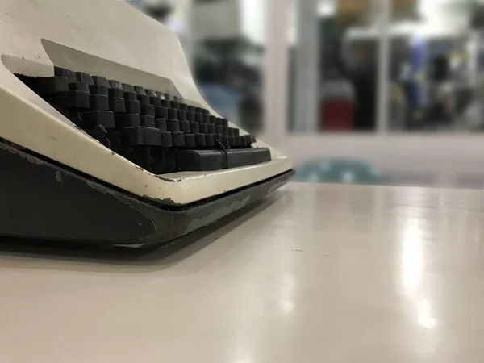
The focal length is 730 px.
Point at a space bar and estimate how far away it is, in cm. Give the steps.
Location: (220, 159)
Endpoints: (177, 161), (269, 156)
Apparent size = √((269 - 177)² + (161 - 156)²) = 92 px
Physical size ≈ 6.5 cm
Depth = focal length × physical size / apparent size = 730 × 6.5 / 92 = 51.6 cm
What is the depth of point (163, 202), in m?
0.45
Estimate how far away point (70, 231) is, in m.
0.45
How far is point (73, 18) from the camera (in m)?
0.56
